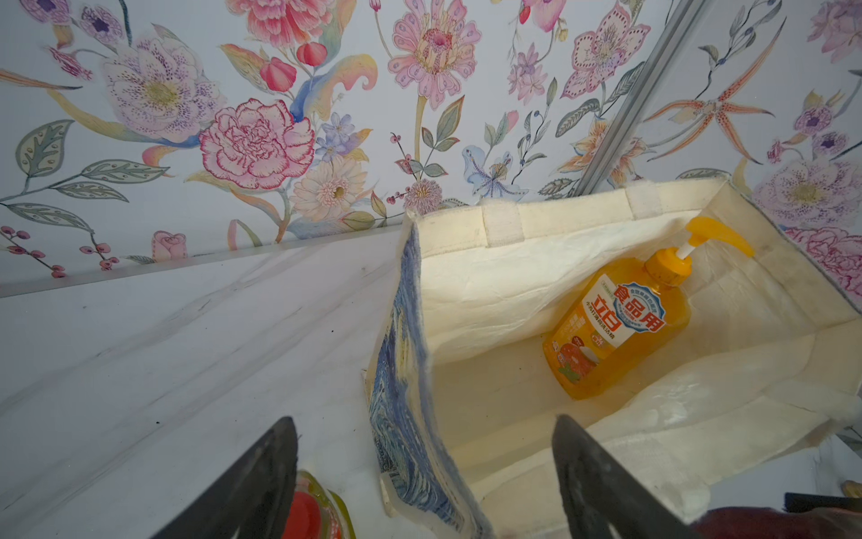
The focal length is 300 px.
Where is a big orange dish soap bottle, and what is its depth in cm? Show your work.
Location: (630, 311)
Opposite edges: (551, 368), (731, 229)
Size in pixels = sqrt((731 - 551)^2 + (368 - 229)^2) = 227 px
Actual size: about 25.5 cm
Depth = focal length * actual size / size in pixels = 300 * 25.5 / 227 = 33.7 cm
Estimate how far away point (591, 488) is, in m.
0.08
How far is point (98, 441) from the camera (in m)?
0.32
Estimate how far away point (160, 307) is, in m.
0.42
